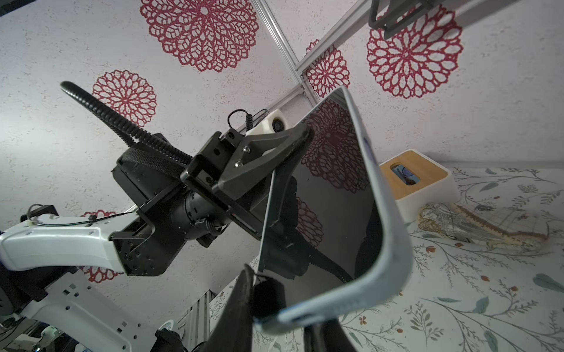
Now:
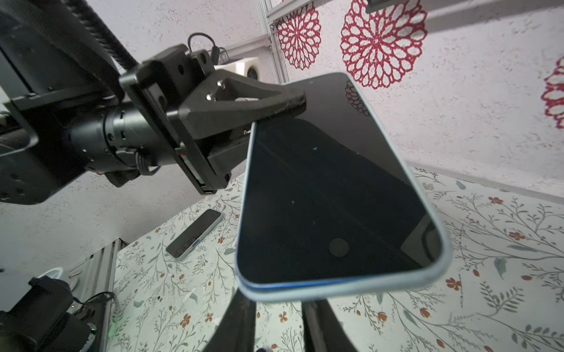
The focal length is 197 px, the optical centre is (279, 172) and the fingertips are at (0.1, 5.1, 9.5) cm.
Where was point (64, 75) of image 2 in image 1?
[160, 182]
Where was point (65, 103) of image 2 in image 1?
[165, 198]
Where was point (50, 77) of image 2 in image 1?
[154, 186]
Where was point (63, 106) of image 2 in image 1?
[164, 201]
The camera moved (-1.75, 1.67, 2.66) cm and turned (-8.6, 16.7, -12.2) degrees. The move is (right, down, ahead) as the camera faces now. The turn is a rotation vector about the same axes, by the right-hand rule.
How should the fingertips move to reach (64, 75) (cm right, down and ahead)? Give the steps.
Match in image 1: (160, 182)
Lens distortion: small, but non-square pixels can throw off triangulation
Depth ≈ 13.7 cm
Right of the camera ≈ -15.1 cm
Down from the camera ≈ -6.3 cm
Offset = (right, down, depth) − fingertips = (-15.1, -6.3, 13.7) − (0.1, 5.1, 9.5) = (-15.2, -11.4, 4.2) cm
Would the fingertips close on that exact spot? no
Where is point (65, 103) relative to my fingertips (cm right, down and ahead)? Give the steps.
Match in image 1: (165, 198)
Lens distortion: small, but non-square pixels can throw off triangulation
Depth ≈ 14.9 cm
Right of the camera ≈ -16.2 cm
Down from the camera ≈ -4.9 cm
Offset = (right, down, depth) − fingertips = (-16.2, -4.9, 14.9) − (0.1, 5.1, 9.5) = (-16.3, -10.0, 5.4) cm
Would the fingertips close on that exact spot? no
